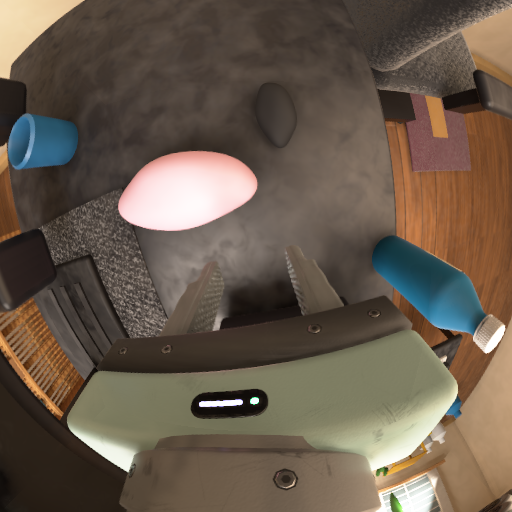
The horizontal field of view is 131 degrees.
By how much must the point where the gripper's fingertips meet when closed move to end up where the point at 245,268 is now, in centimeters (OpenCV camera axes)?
(-1.3, 0.9, 13.0)

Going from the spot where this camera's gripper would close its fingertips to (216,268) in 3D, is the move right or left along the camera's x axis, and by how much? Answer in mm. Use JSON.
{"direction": "left", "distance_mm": 29}

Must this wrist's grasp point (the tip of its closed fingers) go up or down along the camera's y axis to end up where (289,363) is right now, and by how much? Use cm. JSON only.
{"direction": "down", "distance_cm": 1.9}

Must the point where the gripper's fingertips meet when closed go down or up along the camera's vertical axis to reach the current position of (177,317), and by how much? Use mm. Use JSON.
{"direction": "down", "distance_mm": 23}

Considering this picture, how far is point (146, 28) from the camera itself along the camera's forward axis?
0.599ft

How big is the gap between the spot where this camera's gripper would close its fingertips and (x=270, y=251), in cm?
12.4

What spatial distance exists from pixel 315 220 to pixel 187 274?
0.199 metres

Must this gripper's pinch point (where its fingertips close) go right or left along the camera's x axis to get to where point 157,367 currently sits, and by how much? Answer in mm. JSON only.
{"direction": "left", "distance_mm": 30}

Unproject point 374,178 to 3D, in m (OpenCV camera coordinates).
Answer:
(0.166, -0.109, 0.270)

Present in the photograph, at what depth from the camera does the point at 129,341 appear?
7.6 centimetres

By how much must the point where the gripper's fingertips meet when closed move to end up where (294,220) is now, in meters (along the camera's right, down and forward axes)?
(0.053, -0.056, 0.107)

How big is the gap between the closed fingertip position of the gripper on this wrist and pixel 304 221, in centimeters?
13.8

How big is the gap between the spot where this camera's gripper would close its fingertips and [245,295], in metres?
0.154

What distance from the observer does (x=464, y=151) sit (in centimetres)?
85.0

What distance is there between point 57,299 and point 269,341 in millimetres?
480

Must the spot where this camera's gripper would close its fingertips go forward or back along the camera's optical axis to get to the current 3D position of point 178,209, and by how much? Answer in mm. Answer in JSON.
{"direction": "forward", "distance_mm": 21}

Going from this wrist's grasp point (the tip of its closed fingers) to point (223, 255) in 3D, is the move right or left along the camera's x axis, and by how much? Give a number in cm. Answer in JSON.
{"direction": "left", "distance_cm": 4.3}

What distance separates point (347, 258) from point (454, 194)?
53.00 inches

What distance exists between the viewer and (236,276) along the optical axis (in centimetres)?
32.0

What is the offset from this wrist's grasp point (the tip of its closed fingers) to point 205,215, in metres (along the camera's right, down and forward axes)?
(-0.048, -0.049, 0.030)
